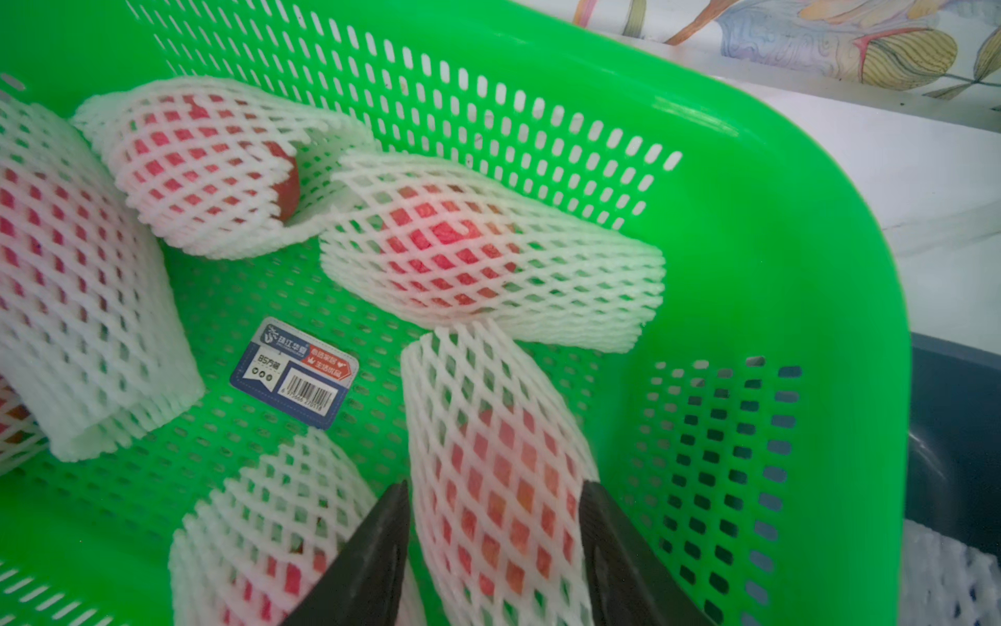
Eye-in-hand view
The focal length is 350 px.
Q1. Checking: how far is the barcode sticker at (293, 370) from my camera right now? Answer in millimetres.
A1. I'd say 170 mm.

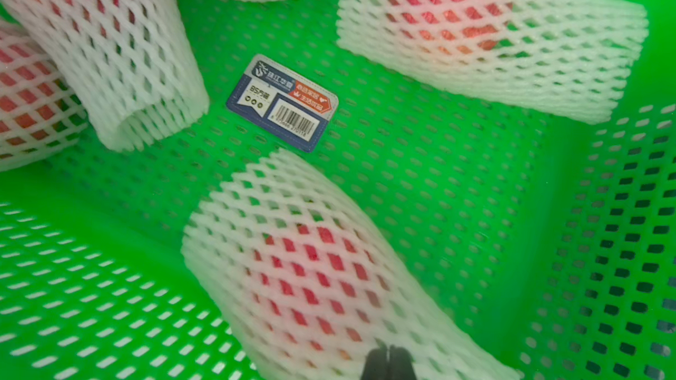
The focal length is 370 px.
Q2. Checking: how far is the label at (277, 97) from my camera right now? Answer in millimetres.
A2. I'd say 206 mm.

